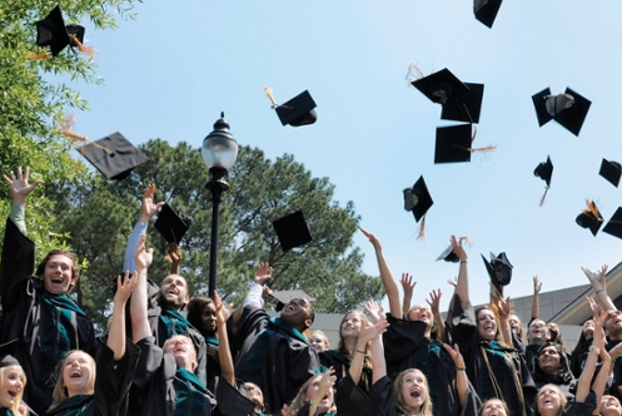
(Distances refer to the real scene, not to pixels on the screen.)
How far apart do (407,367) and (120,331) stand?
243 centimetres

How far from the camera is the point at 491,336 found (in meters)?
7.01

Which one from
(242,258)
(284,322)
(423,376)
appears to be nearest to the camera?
(423,376)

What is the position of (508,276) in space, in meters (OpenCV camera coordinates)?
(1.72, 0.59, 9.19)

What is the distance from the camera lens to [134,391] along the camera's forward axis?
5.29 meters

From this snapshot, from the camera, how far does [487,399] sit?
6.63 metres

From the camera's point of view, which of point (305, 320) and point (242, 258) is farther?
point (242, 258)

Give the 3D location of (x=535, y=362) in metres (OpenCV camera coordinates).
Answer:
(1.56, 1.08, 7.34)

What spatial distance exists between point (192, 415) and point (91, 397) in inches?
21.2

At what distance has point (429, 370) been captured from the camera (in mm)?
6794

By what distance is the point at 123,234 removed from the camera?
24.6 m

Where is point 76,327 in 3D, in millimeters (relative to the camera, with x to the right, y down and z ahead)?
(-1289, 668, 6055)

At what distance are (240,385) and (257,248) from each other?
22165 millimetres

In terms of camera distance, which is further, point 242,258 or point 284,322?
point 242,258

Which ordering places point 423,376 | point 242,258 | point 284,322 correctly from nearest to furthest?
point 423,376
point 284,322
point 242,258

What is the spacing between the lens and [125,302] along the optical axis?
513 cm

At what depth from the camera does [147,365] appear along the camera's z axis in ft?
17.1

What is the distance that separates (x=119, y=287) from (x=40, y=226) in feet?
21.3

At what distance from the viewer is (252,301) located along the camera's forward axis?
710 cm

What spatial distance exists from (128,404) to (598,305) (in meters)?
3.32

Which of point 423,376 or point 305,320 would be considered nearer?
point 423,376

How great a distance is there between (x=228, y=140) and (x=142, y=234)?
3060 mm

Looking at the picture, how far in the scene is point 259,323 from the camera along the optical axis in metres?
6.90
